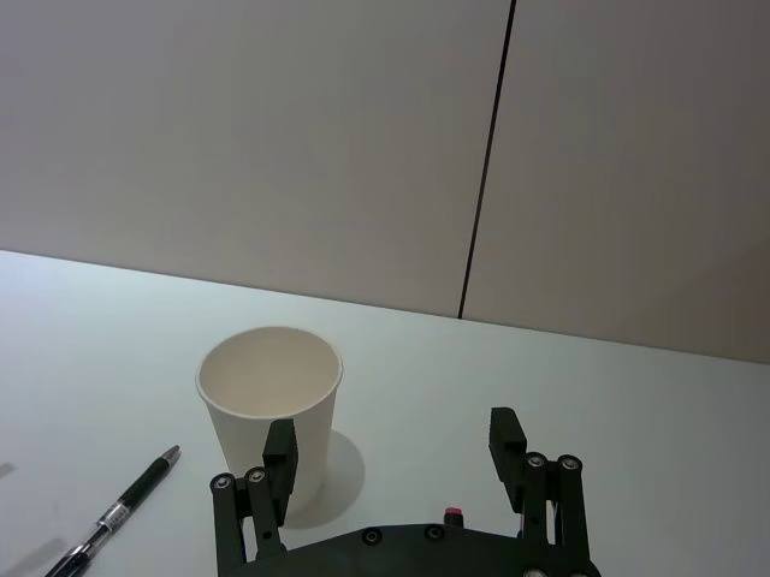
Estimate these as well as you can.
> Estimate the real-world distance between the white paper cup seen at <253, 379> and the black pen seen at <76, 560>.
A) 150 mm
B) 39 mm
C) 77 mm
A
